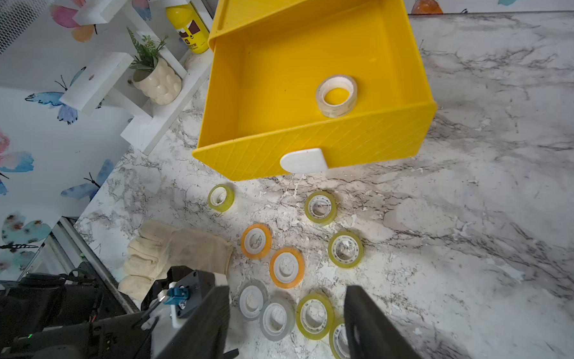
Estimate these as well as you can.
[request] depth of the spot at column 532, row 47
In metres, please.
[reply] 0.341m
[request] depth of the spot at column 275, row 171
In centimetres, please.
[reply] 20.5cm
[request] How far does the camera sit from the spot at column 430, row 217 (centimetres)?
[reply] 29.6cm
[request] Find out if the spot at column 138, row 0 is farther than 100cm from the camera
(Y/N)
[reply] N
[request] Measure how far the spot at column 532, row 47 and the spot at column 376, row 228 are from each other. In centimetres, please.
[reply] 35.8cm
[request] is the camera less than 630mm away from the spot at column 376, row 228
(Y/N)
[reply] Y
